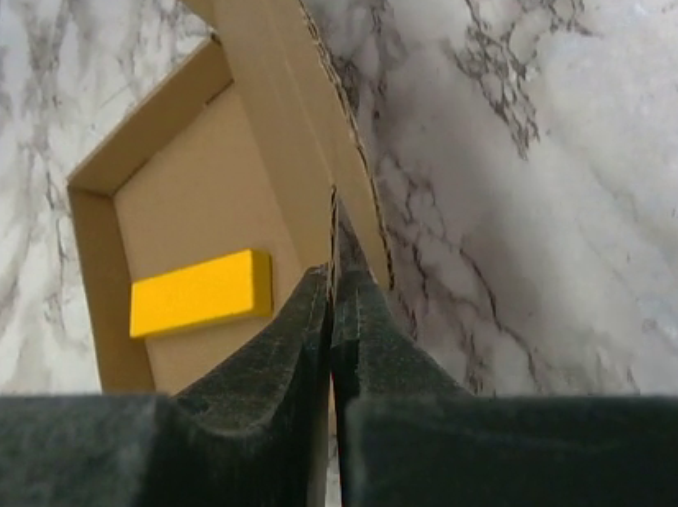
What's the z-distance of the yellow block at column 230, row 287 from the camera? (in cm) Answer in a sentence. In camera coordinates, the yellow block at column 230, row 287 has a depth of 29.9 centimetres.
What's the z-distance of the box at column 235, row 158 from the camera? (in cm) Answer in a sentence. In camera coordinates, the box at column 235, row 158 has a depth of 33.8 centimetres.
Would the yellow block at column 230, row 287 go between two walls 5 centimetres apart? Reply YES or NO. YES
